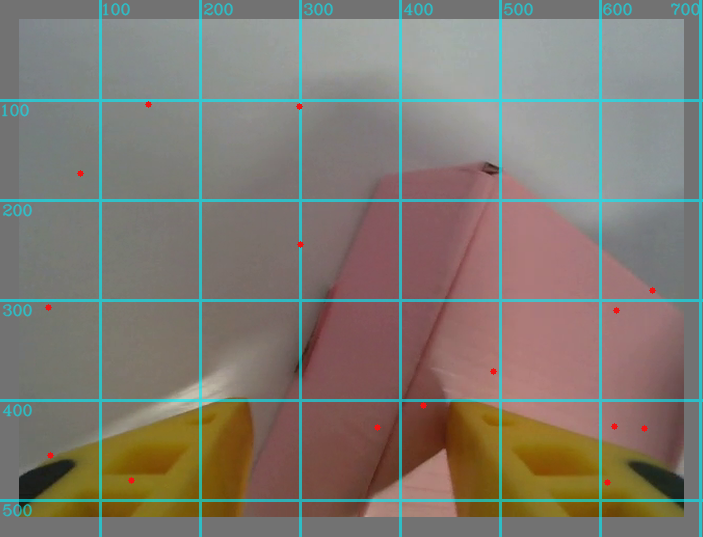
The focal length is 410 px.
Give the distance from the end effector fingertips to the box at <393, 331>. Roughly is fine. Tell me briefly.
I estimate 2 centimeters.
